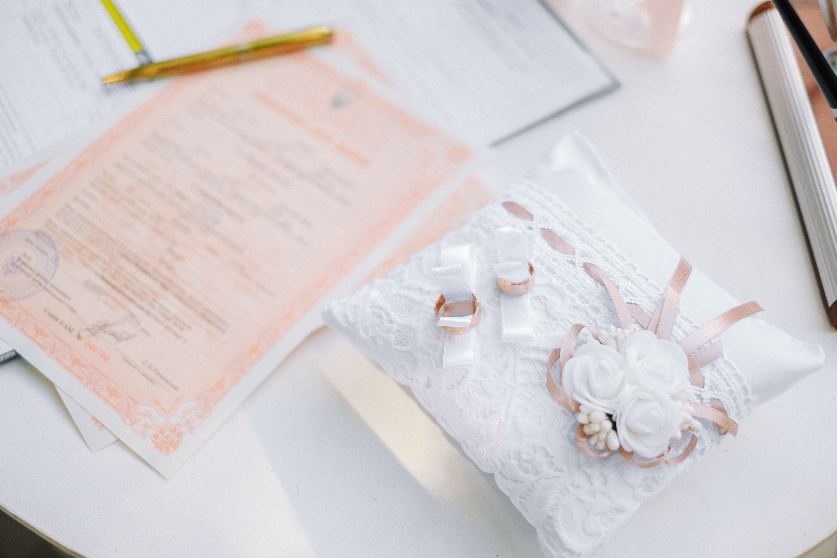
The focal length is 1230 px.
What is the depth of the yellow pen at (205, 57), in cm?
73.5
